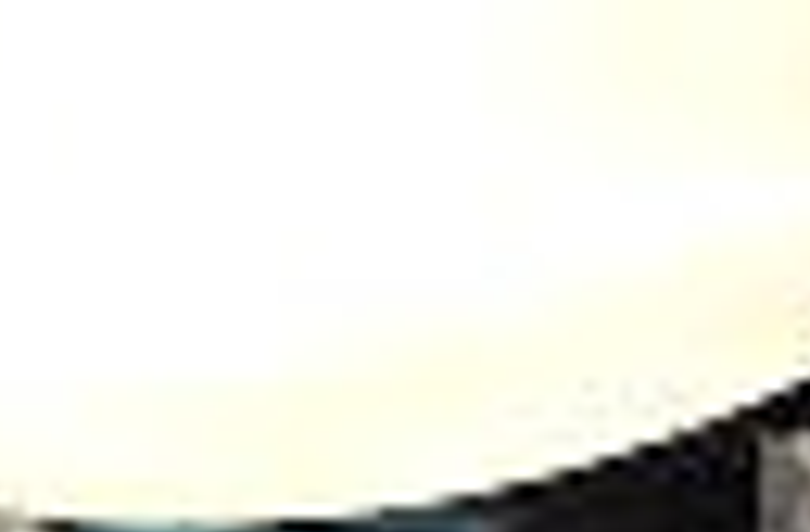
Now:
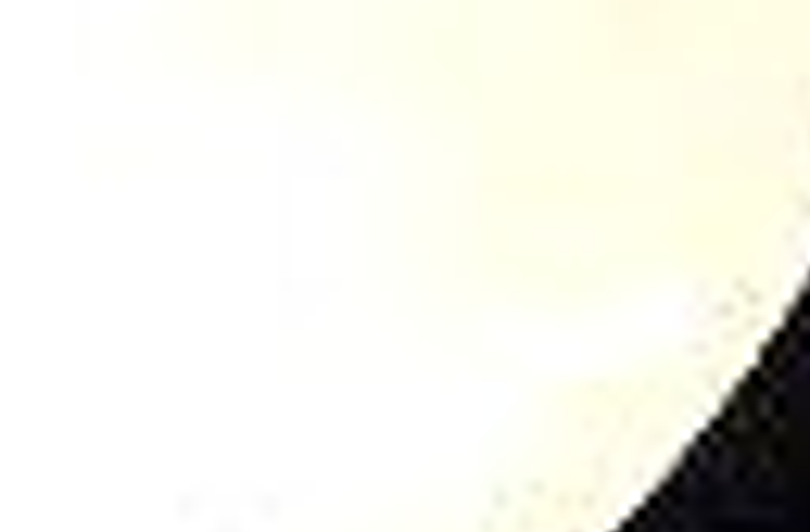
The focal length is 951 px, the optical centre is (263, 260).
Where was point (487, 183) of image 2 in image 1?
out of view
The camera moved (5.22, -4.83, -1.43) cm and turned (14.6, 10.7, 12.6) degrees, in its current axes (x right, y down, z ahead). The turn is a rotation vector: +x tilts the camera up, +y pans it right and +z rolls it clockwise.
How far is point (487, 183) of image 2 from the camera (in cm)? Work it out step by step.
Match in image 1: out of view, so can't triangulate
Estimated depth ≈ 24.4 cm
